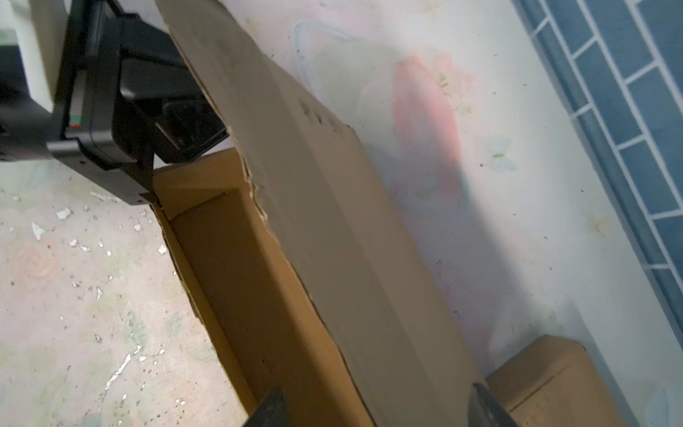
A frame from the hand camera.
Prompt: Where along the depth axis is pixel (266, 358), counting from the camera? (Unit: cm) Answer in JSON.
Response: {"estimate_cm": 28.4}

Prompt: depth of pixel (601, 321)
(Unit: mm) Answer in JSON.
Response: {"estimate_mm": 325}

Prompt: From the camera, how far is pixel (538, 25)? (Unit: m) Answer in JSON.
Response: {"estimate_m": 0.412}

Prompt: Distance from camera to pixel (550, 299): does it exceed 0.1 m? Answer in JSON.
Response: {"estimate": true}

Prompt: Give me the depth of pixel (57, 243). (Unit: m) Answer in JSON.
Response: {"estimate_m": 0.307}

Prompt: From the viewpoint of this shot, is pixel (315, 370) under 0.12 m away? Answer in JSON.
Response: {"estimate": false}

